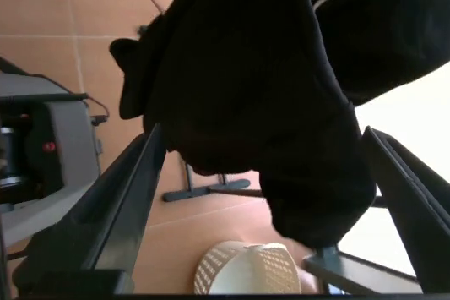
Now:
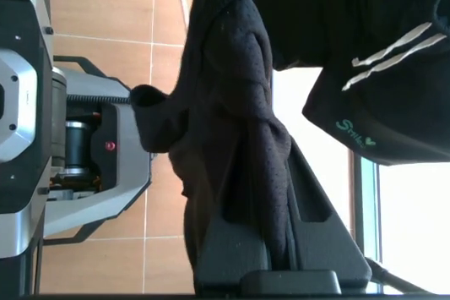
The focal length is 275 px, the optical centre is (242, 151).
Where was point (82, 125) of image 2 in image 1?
[10, 130]
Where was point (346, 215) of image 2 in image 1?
hidden
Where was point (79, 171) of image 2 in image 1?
[16, 179]
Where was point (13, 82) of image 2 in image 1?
out of view
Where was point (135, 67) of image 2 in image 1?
[60, 63]
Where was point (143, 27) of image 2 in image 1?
[60, 20]
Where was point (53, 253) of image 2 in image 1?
out of view
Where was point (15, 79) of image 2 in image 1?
out of view
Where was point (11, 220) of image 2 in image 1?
out of view
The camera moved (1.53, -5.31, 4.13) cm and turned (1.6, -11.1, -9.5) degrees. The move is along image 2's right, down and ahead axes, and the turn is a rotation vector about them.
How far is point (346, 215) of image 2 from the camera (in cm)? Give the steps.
In image 1: hidden, so can't triangulate
Estimated depth ≈ 126.4 cm
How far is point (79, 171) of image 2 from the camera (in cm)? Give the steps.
In image 1: (16, 179)
Lens distortion: small
With the camera's turn undone = (16, 179) rotated by (-1.6, 11.1, 9.5) degrees = (92, 154)
Shift in y = 154 - 171 = -17 px
Pixels from centre = 154 - 151 = 3 px
Depth = (focal length * move down - pixels from centre * move ahead) / shift = (275 * (-5.31) - 3 * 4.13) / (-17) = (-1460.25 - 12.39) / (-17) = -1472.64 / (-17) = 86.6 cm
